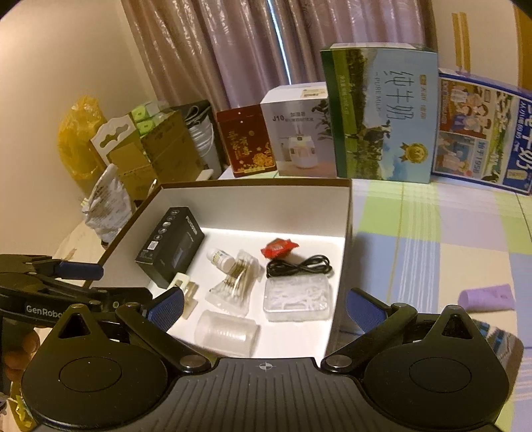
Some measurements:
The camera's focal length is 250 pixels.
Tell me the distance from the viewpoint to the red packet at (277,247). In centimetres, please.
I'd say 35.6 cm.

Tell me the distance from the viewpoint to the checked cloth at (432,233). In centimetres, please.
I'd say 34.8 cm.

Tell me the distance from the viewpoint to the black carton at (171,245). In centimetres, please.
I'd say 38.4 cm.

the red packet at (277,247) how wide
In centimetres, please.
About 3.0 cm, judging by the image.

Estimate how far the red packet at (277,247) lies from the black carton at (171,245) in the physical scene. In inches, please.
6.8 in

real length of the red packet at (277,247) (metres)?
Somewhere around 0.044 m.

